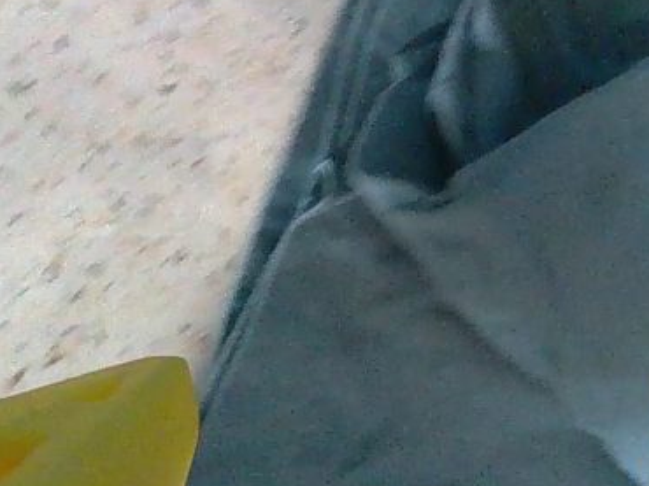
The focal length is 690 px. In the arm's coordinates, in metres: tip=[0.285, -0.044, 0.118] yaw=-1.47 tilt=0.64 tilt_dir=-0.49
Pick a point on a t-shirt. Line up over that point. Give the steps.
T-shirt: pixel (593, 255)
Spot straight below the gripper: (286, 289)
Error right in the picture ≈ 0.056 m
Error up in the picture ≈ 0.013 m
Picture right, in the arm's axes = (cos(yaw), sin(yaw)) = (cos(-1.47), sin(-1.47)) = (0.101, -0.995)
Picture up, in the arm's axes = (-sin(yaw), cos(yaw)) = (0.995, 0.101)
Move = error right · picture right + error up · picture up = 0.056 · (0.101, -0.995) + 0.013 · (0.995, 0.101) = (0.019, -0.054) m
New position = tip + move = (0.285, -0.044) + (0.019, -0.054) = (0.304, -0.098) m
Length of the move = √(0.019² + (-0.054)²) = 0.057 m
Lined up before moving (within 0.02 m)? 0.057 ≥ 0.02, so no
